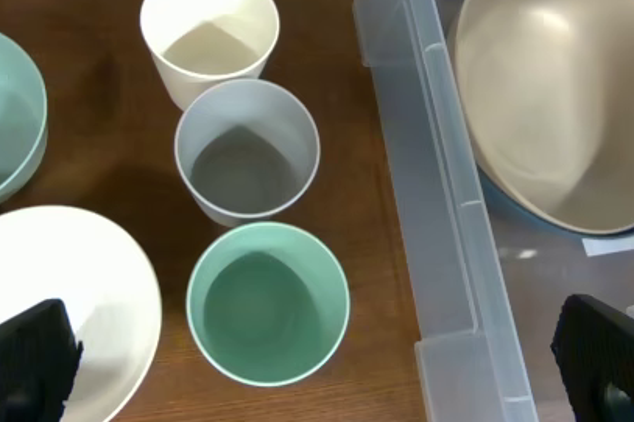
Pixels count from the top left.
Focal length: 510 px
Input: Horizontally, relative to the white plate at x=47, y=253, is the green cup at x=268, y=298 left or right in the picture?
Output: right
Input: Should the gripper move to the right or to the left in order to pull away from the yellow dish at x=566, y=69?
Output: left
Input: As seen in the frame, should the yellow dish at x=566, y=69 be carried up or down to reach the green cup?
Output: down
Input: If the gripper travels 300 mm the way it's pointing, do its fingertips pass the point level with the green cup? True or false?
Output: True
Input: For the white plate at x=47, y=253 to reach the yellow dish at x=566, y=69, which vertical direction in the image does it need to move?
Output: up
